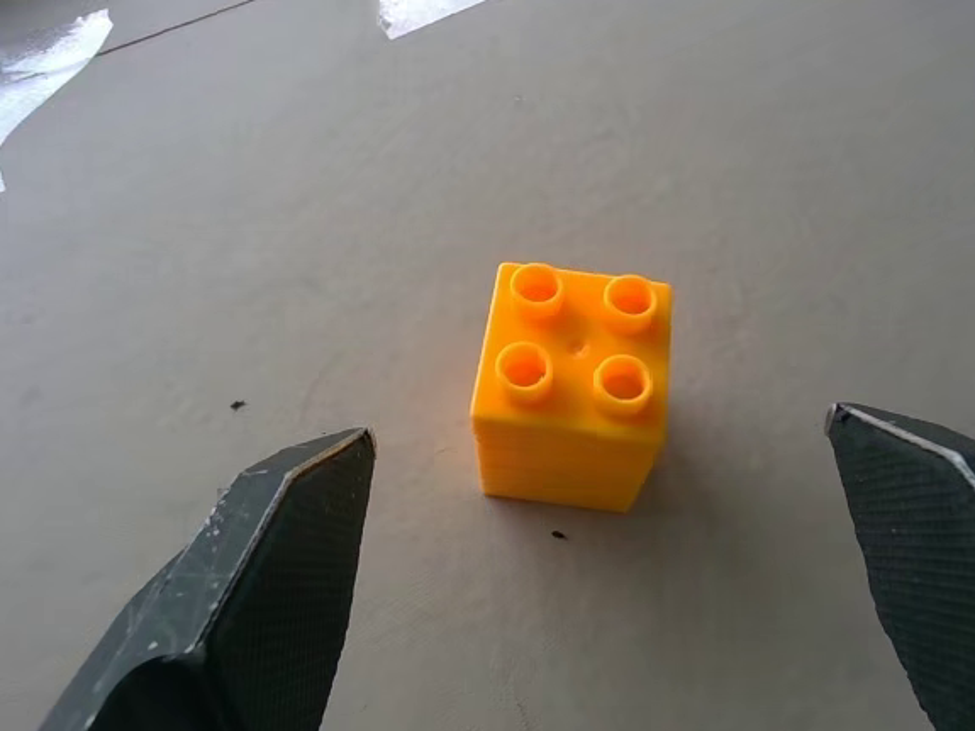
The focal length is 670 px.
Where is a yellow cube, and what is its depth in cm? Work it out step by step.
Position in the image: (570, 385)
Edge pixels: (478, 374), (665, 398)
Size in the image = √((665 − 478)² + (398 − 374)²) = 189 px
True size ≈ 2.9 cm
Depth = focal length × true size ÷ size in the image = 670 × 2.9 ÷ 189 = 10.3 cm
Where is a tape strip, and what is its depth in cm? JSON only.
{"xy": [39, 66], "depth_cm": 18.6}
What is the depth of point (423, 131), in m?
0.180
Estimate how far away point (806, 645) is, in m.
0.120
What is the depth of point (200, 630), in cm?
5.8
